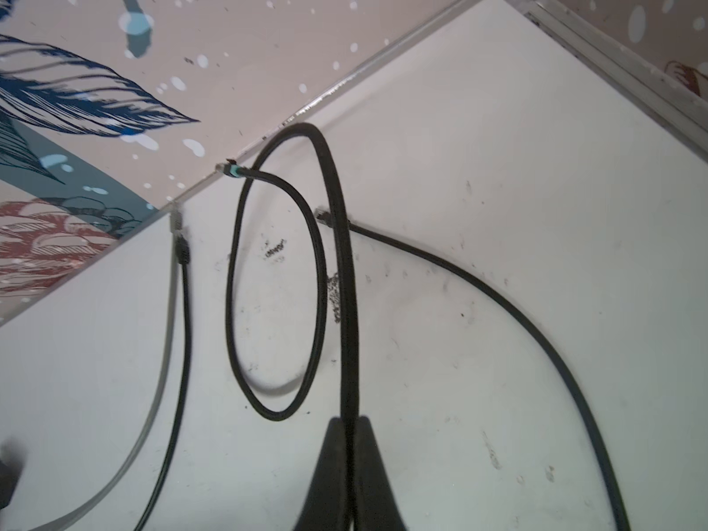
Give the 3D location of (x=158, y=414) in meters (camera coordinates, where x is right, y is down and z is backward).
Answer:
(-0.201, 0.143, -0.305)

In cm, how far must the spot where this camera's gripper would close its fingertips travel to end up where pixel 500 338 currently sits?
16.7

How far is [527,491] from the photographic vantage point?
0.189 metres

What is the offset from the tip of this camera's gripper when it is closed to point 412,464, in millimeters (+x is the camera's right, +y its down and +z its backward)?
(44, 84, -120)

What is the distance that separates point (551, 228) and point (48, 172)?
556 millimetres

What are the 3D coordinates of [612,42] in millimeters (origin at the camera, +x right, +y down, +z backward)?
(269, -218, -312)

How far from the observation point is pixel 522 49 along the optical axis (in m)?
0.293

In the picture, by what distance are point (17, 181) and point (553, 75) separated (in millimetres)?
608

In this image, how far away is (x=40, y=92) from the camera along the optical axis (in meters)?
0.303

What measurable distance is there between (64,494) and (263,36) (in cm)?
51.4

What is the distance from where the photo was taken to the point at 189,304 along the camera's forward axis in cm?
34.0

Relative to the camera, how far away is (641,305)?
7.83 inches

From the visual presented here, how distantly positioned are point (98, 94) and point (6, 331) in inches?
15.63

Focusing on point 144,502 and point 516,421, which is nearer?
point 516,421

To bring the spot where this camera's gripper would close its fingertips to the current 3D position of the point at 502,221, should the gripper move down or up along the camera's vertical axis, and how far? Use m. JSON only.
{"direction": "up", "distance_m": 0.083}

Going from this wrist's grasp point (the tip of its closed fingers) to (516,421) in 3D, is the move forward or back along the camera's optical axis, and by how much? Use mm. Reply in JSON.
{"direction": "forward", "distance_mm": 108}

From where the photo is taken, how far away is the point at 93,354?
1.208 ft

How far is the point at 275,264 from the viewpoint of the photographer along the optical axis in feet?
1.035

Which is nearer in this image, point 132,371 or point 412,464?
point 412,464

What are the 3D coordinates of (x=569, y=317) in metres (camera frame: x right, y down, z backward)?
(0.150, 0.034, -0.211)

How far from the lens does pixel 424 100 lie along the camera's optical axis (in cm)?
31.6

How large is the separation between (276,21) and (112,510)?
50.0cm

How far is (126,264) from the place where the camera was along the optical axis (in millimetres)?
403

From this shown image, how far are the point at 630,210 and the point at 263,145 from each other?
0.390m

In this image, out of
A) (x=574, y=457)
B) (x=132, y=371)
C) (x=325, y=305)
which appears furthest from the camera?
(x=132, y=371)

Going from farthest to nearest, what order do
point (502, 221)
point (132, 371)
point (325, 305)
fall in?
point (132, 371) → point (325, 305) → point (502, 221)

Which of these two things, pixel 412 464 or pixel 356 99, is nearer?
pixel 412 464
